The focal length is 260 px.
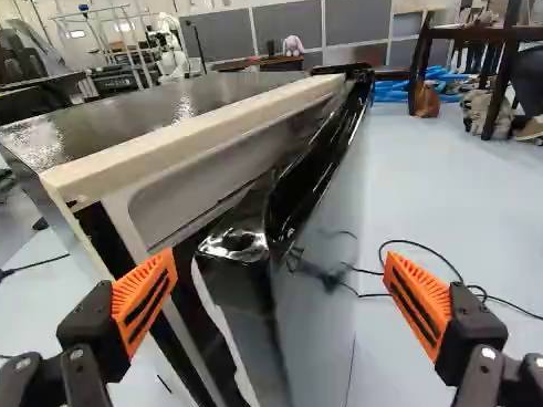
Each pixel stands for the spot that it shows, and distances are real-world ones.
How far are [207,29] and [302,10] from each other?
3.804 feet

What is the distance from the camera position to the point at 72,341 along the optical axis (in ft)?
0.35

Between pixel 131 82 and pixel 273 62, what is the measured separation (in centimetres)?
355.6

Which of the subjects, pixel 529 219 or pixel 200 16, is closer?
pixel 529 219

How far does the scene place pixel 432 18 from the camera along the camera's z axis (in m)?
3.19

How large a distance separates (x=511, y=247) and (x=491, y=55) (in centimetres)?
290.4

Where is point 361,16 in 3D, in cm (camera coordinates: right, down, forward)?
(112.8, -235.1, 322.0)

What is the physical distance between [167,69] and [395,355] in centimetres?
299.9

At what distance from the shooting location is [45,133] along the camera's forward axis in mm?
324

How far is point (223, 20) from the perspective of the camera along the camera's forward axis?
296.9 centimetres

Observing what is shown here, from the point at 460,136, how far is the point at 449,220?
1.27 m

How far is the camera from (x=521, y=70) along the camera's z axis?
5.567ft

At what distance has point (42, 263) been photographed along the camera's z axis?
139.9 centimetres

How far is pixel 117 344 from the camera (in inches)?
4.71

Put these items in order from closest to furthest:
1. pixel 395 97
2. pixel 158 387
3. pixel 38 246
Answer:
pixel 158 387
pixel 38 246
pixel 395 97

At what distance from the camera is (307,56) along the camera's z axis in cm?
340.8

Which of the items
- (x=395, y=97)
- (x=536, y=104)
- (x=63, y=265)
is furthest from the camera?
(x=395, y=97)

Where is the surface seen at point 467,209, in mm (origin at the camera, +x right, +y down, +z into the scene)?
(1052, 34, 1369)

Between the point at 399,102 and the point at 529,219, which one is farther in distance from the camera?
the point at 399,102

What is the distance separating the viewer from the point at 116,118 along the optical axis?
0.34m

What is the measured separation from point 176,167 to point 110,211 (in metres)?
0.06

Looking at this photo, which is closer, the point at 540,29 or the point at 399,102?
the point at 540,29

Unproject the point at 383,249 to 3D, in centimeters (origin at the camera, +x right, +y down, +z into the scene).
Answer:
(51.4, 21.2, 119.0)
